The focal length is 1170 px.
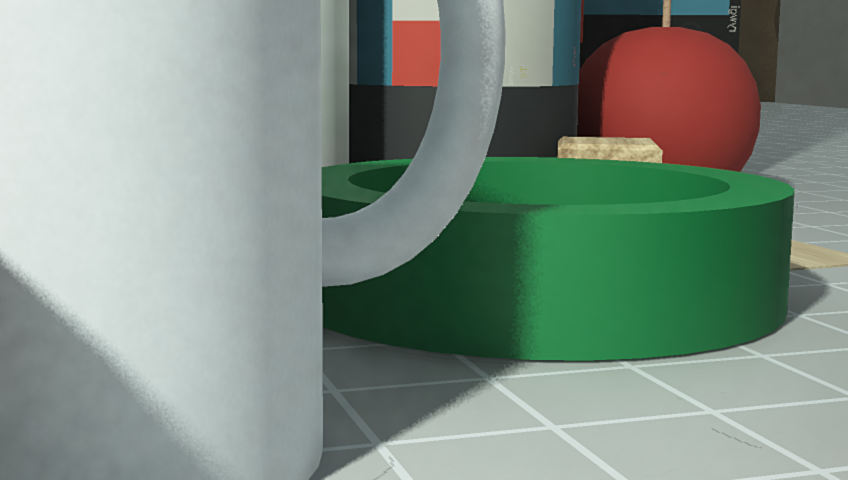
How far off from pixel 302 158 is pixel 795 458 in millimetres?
73

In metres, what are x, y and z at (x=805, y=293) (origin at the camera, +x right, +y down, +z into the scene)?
(0.081, 0.011, 0.247)

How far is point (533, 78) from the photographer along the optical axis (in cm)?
31.6

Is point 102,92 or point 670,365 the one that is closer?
point 102,92

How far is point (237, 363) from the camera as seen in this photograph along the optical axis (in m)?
0.122

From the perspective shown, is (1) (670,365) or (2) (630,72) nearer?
(1) (670,365)

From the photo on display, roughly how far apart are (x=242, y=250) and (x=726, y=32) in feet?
1.130

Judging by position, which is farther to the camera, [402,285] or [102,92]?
[402,285]

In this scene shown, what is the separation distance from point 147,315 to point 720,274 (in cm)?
11.3

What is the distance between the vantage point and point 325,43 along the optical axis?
0.278 m

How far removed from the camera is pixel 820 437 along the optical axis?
0.509 feet

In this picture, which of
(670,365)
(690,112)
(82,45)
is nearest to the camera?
(82,45)

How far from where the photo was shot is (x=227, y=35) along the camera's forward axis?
116 mm

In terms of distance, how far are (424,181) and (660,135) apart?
7.82 inches

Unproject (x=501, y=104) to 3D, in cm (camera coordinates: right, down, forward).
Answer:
(2.1, -3.6, 31.3)

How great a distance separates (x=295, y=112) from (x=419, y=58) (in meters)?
0.185

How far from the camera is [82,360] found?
0.364 feet

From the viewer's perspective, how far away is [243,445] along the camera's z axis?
124 mm

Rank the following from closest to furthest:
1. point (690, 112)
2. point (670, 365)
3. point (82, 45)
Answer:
point (82, 45) → point (670, 365) → point (690, 112)

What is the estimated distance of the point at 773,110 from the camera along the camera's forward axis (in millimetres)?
1005

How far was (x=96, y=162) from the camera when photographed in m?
0.109

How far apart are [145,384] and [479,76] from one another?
0.077m

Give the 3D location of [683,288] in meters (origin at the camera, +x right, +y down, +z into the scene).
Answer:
(0.043, 0.008, 0.193)
